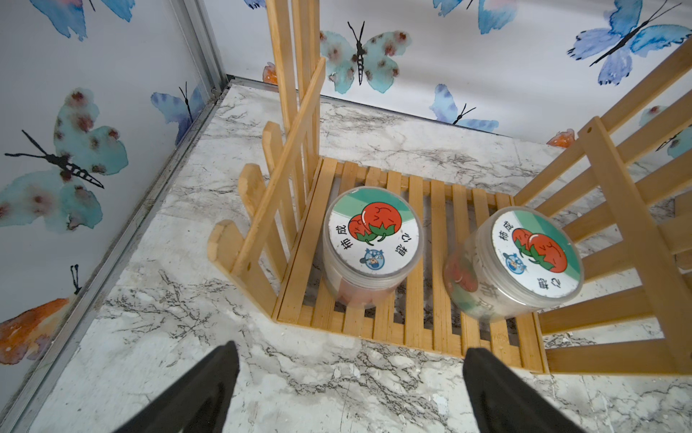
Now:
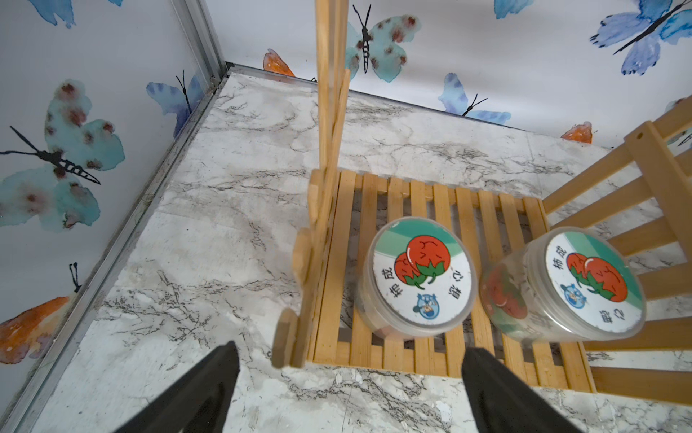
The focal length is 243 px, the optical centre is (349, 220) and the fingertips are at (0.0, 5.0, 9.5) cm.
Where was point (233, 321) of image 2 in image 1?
[232, 319]
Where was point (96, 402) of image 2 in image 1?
[96, 399]
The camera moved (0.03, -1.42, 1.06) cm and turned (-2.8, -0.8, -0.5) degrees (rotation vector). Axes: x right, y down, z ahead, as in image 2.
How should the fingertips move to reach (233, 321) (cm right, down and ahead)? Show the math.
Same point in image 1: (232, 319)
Lens distortion: small
Corrected for the turn = (232, 319) rotated by (2.8, 0.8, 0.5) degrees = (237, 304)
Shift in y = 304 - 321 = -17 px
Pixels from centre = 304 - 220 = 84 px
Depth = (focal length × move down - pixels from centre × move ahead) / shift = (243 × (-1.42) - 84 × 1.06) / (-17) = (-345.06 - 89.04) / (-17) = -434.1 / (-17) = 25.5 cm
Right of the camera ≈ -12.2 cm
Down from the camera ≈ 10.0 cm
From the fingertips = (right, down, depth) - fingertips = (-12.2, 10.0, 25.5) - (0.0, 5.0, 9.5) = (-12.2, 5.0, 16.0) cm
Is that point where the fingertips would close? no
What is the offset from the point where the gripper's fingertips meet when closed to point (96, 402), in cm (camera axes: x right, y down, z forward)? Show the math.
Same point in image 1: (96, 399)
Lens distortion: small
Corrected for the turn = (96, 399) rotated by (2.8, 0.8, 0.5) degrees = (110, 377)
Shift in y = 377 - 402 = -25 px
Pixels from centre = 377 - 220 = 157 px
Depth = (focal length × move down - pixels from centre × move ahead) / shift = (243 × (-1.42) - 157 × 1.06) / (-25) = (-345.06 - 166.42) / (-25) = -511.48 / (-25) = 20.5 cm
Right of the camera ≈ -21.5 cm
Down from the camera ≈ 14.4 cm
From the fingertips = (right, down, depth) - fingertips = (-21.5, 14.4, 20.5) - (0.0, 5.0, 9.5) = (-21.5, 9.4, 11.0) cm
Is that point where the fingertips would close? no
